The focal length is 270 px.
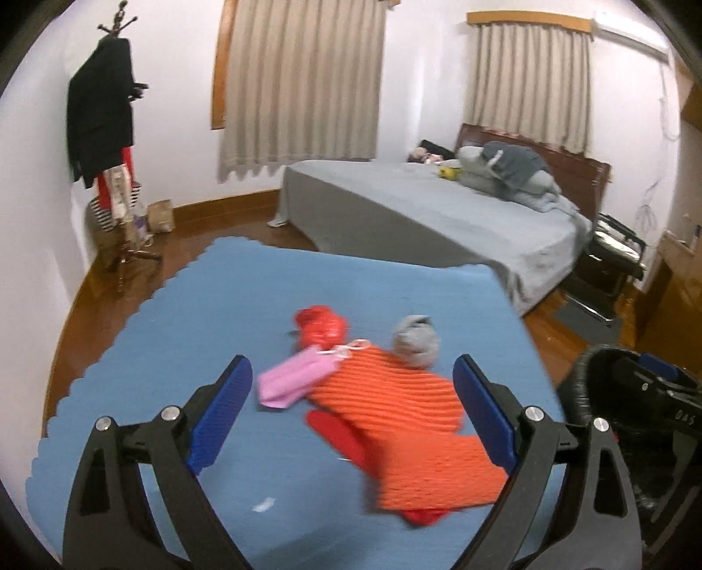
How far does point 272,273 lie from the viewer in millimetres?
441

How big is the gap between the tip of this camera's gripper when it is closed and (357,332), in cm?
21.0

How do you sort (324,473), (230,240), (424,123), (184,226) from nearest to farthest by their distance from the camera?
(324,473) < (230,240) < (184,226) < (424,123)

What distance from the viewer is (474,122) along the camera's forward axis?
7.867 ft

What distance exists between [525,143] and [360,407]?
292.8cm

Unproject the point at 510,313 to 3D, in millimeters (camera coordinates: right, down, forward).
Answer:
(260, 44, 393)

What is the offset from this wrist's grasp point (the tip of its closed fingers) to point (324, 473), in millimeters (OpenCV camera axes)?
(-24, 122, 54)

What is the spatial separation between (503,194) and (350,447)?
1823 millimetres

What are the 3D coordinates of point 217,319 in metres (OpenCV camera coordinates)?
(-0.186, 0.045, 0.335)

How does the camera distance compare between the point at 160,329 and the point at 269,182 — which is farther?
the point at 269,182

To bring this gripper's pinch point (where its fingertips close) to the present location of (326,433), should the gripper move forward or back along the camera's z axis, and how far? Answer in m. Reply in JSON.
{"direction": "forward", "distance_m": 0.087}

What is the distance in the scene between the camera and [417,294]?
1.366 ft

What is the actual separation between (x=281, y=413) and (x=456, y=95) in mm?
3568

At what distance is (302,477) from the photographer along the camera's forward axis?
0.588 ft

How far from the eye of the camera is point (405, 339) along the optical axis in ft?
0.832

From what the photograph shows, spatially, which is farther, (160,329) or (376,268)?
(376,268)

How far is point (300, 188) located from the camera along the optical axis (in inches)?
67.41

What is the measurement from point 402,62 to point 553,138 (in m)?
1.838

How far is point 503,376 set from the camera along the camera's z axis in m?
0.281

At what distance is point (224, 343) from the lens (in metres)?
0.301

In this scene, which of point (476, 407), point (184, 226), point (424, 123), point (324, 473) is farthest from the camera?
point (424, 123)

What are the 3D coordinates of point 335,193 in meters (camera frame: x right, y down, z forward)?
(-0.094, -0.501, 1.377)

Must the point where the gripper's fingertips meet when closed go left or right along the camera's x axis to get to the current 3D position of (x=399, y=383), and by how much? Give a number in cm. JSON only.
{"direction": "right", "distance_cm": 4.4}

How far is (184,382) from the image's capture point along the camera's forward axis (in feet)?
0.796

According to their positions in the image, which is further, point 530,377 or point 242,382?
point 530,377

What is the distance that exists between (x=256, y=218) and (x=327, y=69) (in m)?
1.569

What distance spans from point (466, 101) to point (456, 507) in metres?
3.408
